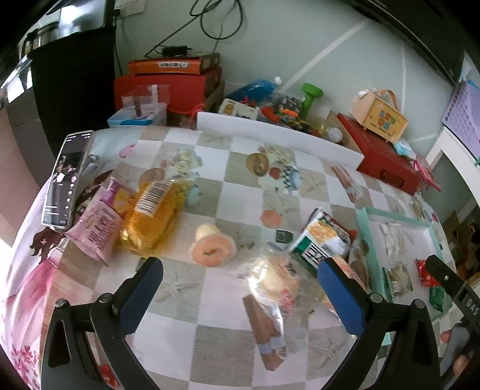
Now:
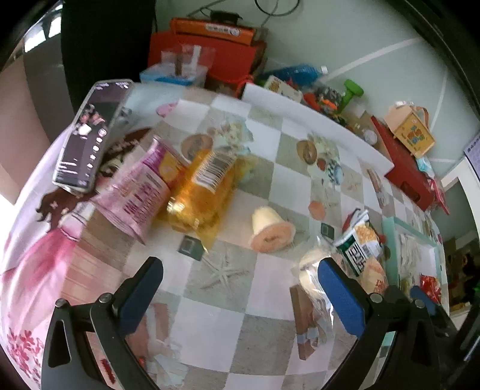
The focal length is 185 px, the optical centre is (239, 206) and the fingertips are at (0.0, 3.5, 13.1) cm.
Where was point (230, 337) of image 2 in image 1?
[185, 346]
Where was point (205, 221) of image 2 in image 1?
[148, 242]
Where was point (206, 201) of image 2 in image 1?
[147, 225]
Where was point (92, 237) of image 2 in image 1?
[69, 262]
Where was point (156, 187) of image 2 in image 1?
[111, 218]
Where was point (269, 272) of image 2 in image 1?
[218, 284]
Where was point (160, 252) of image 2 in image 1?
[122, 272]
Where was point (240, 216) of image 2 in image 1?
[187, 236]
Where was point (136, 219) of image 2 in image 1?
[98, 245]
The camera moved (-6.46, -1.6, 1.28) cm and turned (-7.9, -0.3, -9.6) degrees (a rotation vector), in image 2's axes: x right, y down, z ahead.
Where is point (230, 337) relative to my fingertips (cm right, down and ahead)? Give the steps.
Same point in image 1: (185, 346)
Lens distortion: too large to triangulate
Depth by eye: about 14.2 cm
Right of the camera: about -0.8 cm
Down from the camera: about 12.4 cm
Offset = (right, down, depth) - fingertips = (-0.8, 12.4, 14.2) - (0.0, 3.5, 13.1) = (-0.8, 8.9, 1.1) cm
Would closing now pinch that exact spot? no
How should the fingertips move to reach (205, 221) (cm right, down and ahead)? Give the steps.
Same point in image 1: (148, 242)
Lens distortion: too large to triangulate
Depth by eye: about 16.1 cm
Right of the camera = (x - centre x) * depth / focal length = (205 - 239) * 16.1 / 185 = -3.0 cm
Down from the camera = (y - centre y) * depth / focal length = (221 - 206) * 16.1 / 185 = 1.3 cm
Offset = (right, down, depth) - fingertips = (-3.0, 1.3, 16.1) - (0.0, 3.5, 13.1) = (-3.0, -2.2, 3.0) cm
Would closing now pinch that exact spot? no
